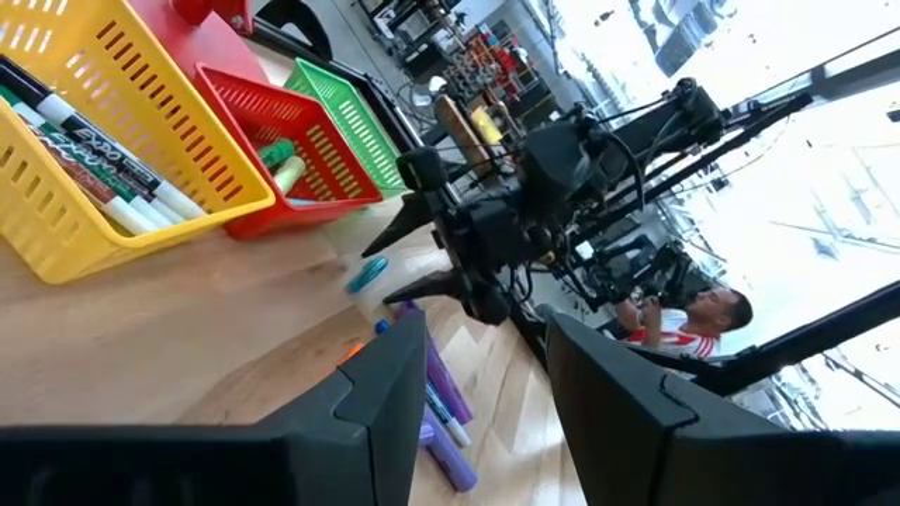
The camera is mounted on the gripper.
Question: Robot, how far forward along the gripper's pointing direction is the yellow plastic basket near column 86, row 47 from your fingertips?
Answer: 18.6 cm.

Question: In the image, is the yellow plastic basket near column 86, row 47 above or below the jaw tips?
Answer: In the image, the yellow plastic basket near column 86, row 47 is above the jaw tips.

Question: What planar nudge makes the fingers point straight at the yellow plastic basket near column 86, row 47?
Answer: Move 22.1 cm left and 8.0 cm up to align with the yellow plastic basket near column 86, row 47.

